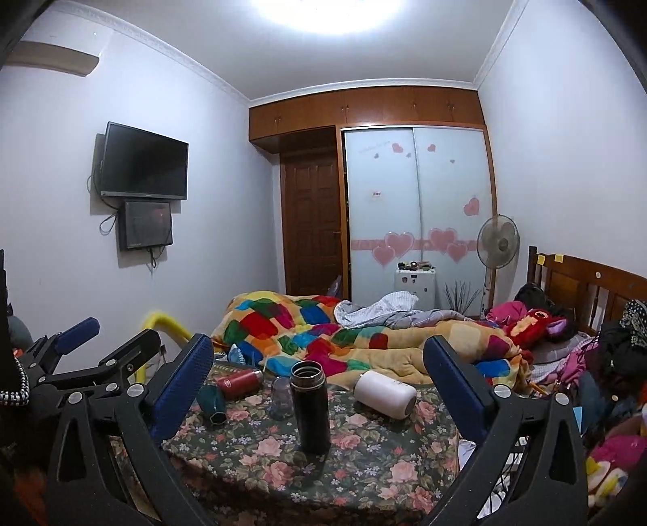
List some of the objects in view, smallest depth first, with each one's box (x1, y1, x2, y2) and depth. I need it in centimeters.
black thermos bottle: [290, 361, 330, 454]; 37.0 cm
white bottle: [354, 371, 417, 420]; 46.0 cm
clear glass cup: [268, 377, 294, 420]; 52.4 cm
red tumbler: [216, 369, 263, 400]; 58.4 cm
colorful patchwork blanket: [211, 291, 529, 391]; 109.4 cm
black wall-mounted television: [97, 122, 188, 200]; 111.2 cm
electric fan: [477, 214, 520, 270]; 153.0 cm
wooden door: [448, 89, 484, 125]; 181.0 cm
wooden door: [413, 86, 452, 122]; 191.3 cm
wooden door: [381, 86, 416, 122]; 201.0 cm
wooden door: [345, 87, 383, 123]; 211.3 cm
wooden door: [307, 90, 346, 127]; 222.2 cm
wooden door: [276, 97, 313, 134]; 233.2 cm
wooden door: [249, 103, 278, 140]; 242.9 cm
wooden door: [281, 150, 342, 295]; 310.9 cm

